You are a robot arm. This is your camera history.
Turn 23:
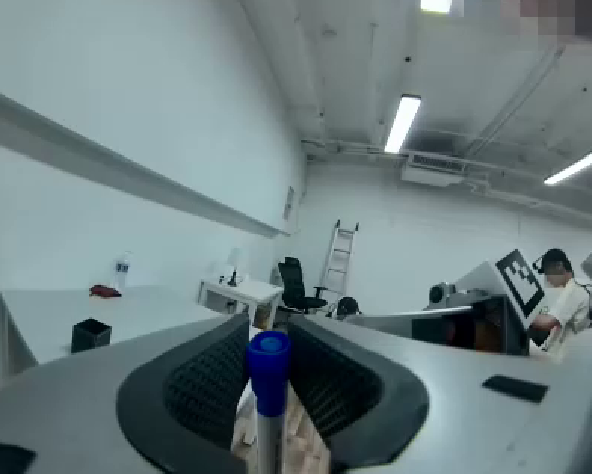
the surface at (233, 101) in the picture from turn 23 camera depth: 1.48 m
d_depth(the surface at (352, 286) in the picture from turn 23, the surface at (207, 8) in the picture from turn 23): 3.20 m
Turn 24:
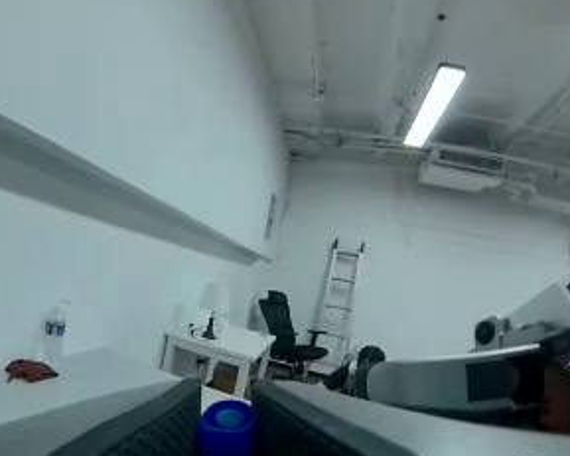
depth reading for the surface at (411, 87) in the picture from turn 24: 2.82 m
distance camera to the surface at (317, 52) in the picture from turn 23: 1.90 m
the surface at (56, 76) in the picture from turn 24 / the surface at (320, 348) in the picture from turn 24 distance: 3.26 m
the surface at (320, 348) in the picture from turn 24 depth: 3.17 m
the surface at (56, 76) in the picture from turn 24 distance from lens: 0.55 m
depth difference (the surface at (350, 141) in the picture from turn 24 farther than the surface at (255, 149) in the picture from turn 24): 1.32 m
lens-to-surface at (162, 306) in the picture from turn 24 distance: 1.58 m
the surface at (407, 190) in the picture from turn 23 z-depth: 4.16 m
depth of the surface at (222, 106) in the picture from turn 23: 1.37 m
